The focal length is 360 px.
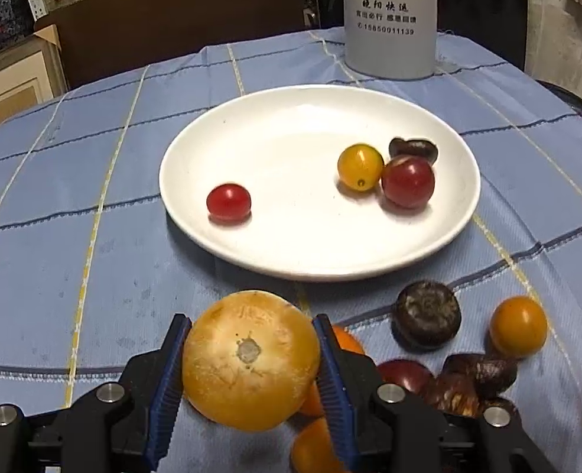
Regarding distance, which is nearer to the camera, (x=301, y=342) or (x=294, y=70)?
(x=301, y=342)

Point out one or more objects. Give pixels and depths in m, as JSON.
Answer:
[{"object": "pale yellow-orange fruit", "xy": [250, 358], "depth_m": 0.092}, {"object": "white plate", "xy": [289, 253], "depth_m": 0.243}]

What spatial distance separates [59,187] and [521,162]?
0.49 meters

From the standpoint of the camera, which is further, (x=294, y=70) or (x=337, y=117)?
(x=294, y=70)

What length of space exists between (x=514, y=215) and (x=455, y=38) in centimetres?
48.6

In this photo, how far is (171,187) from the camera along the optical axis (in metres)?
0.26

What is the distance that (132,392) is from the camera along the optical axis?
77 millimetres

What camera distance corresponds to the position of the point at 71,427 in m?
0.06

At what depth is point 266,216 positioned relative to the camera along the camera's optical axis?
271mm

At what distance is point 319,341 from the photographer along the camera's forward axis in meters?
0.10

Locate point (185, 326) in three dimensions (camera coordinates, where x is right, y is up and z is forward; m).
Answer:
(-0.033, -0.029, 0.109)

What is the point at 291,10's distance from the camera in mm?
1052

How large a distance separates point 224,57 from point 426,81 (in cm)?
33.0

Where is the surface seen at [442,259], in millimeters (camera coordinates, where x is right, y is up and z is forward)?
(108, -16, 242)

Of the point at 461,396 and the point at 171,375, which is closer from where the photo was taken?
the point at 171,375

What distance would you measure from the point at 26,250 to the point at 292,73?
1.349ft

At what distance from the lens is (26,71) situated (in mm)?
856

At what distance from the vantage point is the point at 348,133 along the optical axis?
0.35 metres
